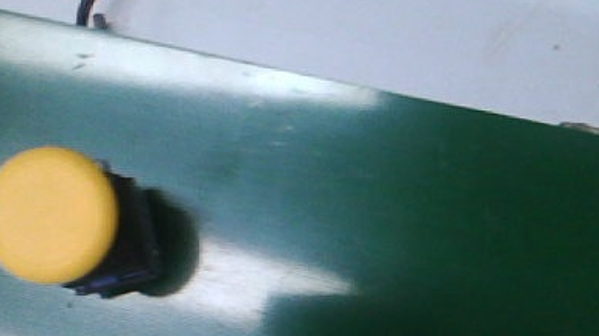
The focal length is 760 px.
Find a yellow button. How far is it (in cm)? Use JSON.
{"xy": [52, 212], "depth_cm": 18.9}
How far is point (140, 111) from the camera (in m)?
0.28
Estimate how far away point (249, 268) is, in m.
0.27
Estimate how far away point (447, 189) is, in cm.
26.8
